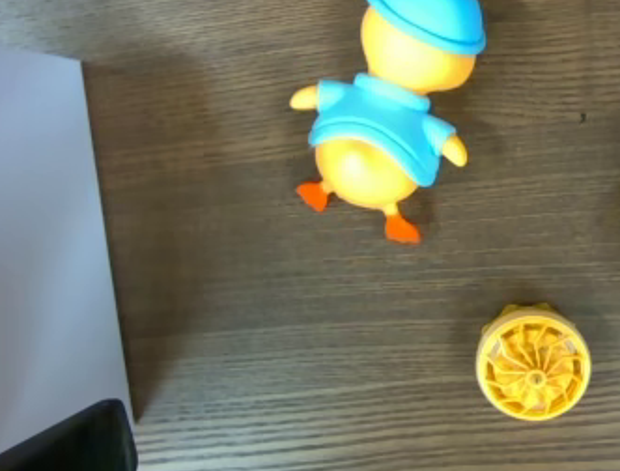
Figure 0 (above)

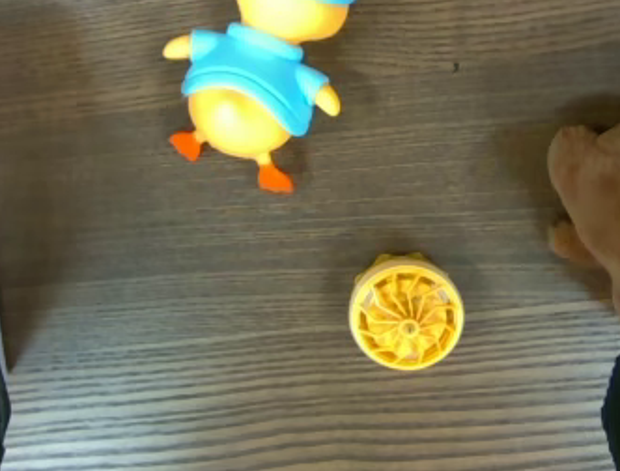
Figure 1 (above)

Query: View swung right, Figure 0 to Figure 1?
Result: Yes.
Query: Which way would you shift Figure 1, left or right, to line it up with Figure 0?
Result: Right.
